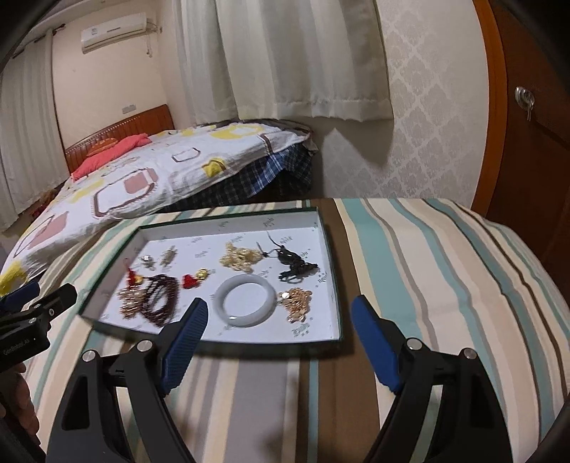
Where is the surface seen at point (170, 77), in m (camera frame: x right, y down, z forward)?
(-1.219, -1.888, 1.701)

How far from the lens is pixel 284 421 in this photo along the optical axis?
136mm

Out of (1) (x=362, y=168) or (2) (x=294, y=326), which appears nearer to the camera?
(2) (x=294, y=326)

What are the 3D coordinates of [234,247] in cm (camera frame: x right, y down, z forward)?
(-6.4, 0.4, 32.1)

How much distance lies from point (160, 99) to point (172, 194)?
2.404m

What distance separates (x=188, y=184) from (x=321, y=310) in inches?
24.72

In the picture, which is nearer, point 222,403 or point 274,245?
point 222,403

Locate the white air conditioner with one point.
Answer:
[114, 32]

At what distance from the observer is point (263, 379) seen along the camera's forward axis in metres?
0.169

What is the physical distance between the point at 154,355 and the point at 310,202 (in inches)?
16.14

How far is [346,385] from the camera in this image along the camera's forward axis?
0.153 meters

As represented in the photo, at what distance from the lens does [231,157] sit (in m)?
0.739

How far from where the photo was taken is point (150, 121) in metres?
1.979

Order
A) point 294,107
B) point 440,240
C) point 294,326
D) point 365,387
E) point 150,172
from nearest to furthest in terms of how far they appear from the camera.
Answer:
point 365,387 → point 294,326 → point 440,240 → point 150,172 → point 294,107

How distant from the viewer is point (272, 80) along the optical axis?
71.0 centimetres

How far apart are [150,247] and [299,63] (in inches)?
33.16

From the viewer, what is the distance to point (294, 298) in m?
0.231

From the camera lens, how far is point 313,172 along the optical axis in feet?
3.376
